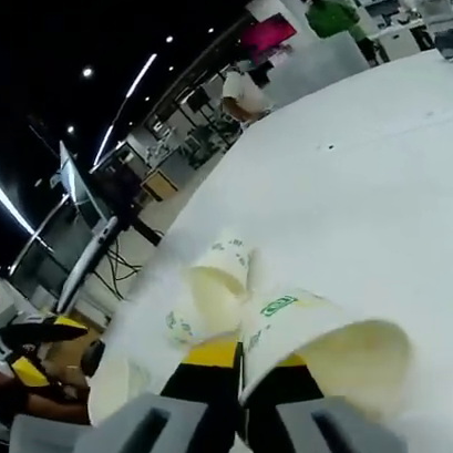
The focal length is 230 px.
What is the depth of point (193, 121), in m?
5.28
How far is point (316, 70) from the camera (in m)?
0.78
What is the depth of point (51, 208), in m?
4.43
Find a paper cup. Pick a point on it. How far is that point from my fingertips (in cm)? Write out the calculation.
Where the fingertips would meet: at (260, 322), depth ≈ 12.8 cm
Paper cup: at (216, 276), depth ≈ 24.9 cm
Forward = object depth - fingertip depth = 24.9 - 12.8 = 12.1 cm
Right of the fingertips ≈ -3.8 cm
Down from the fingertips ≈ -0.2 cm
Total distance = √(forward² + right² + down²) = √(12.1² + (-3.8)² + (-0.2)²) = 12.7 cm
